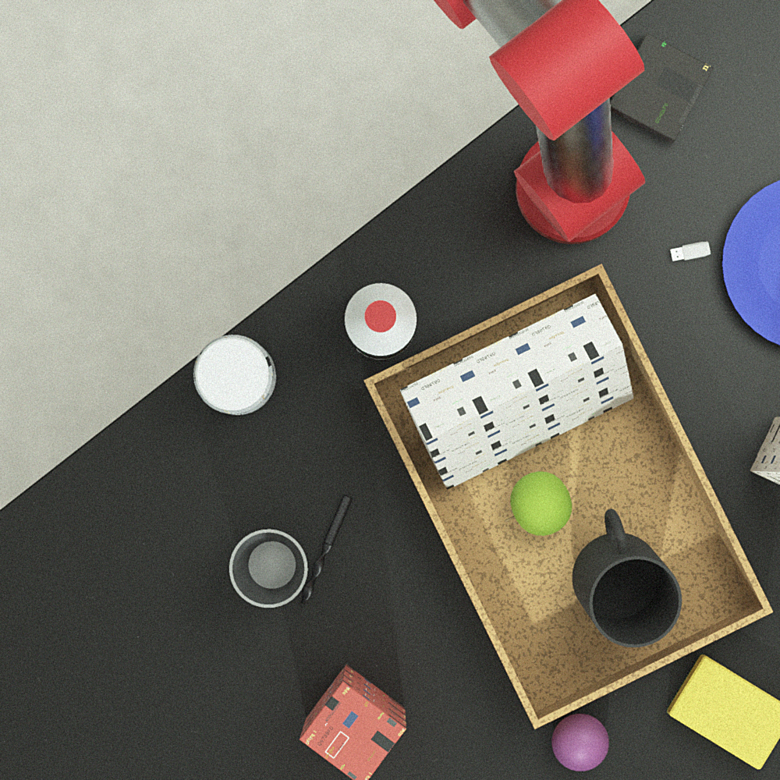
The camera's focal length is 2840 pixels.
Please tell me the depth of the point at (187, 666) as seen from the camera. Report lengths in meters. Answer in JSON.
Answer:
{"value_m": 2.85}
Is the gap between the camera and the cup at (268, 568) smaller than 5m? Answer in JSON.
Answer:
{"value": true}
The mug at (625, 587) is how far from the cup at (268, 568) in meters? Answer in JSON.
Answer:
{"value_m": 0.36}
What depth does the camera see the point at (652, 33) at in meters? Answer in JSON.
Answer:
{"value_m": 2.87}
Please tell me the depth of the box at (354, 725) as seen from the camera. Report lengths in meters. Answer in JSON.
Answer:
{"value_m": 2.64}
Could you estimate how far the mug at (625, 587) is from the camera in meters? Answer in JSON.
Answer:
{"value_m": 2.83}
